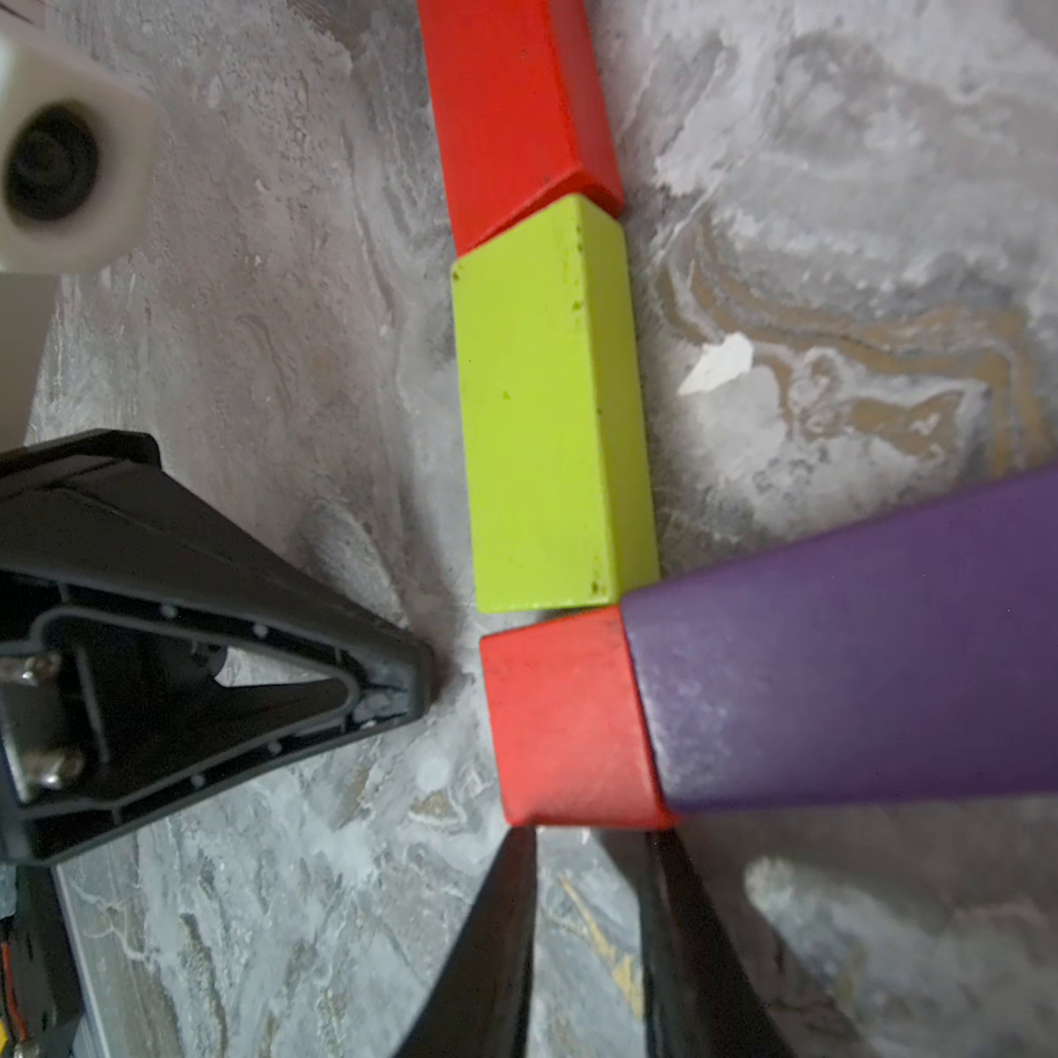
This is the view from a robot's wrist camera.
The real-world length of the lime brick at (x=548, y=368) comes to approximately 5.9 centimeters.
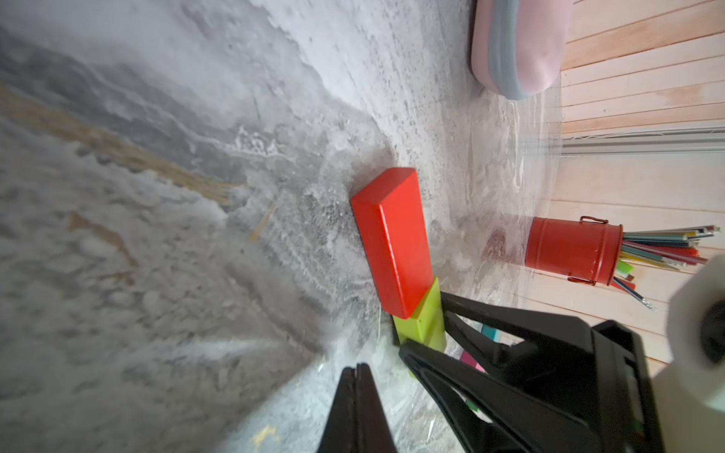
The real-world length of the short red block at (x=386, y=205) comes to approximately 6.3 centimeters.
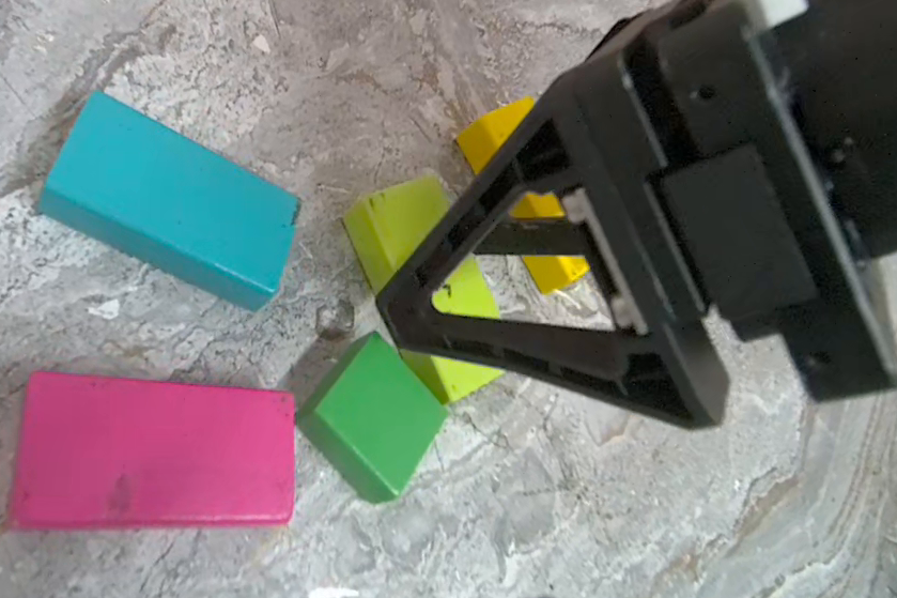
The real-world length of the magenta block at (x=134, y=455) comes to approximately 5.8 centimeters.
